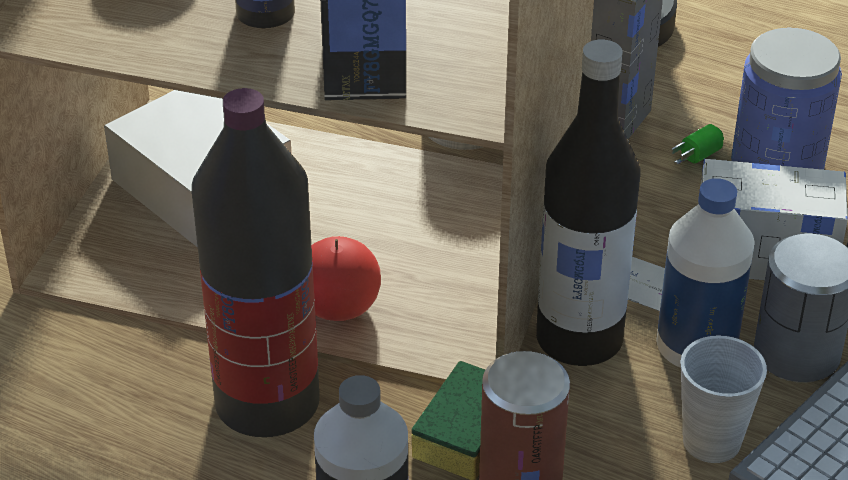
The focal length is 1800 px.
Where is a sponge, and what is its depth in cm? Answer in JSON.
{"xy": [452, 424], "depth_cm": 143.8}
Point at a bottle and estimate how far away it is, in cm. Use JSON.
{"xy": [589, 222], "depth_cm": 143.1}
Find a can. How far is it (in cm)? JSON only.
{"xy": [804, 308], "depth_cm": 146.2}
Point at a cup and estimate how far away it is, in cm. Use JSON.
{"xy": [715, 412], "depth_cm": 140.5}
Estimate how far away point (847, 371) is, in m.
1.512
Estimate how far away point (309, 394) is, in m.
1.472
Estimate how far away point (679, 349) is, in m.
1.523
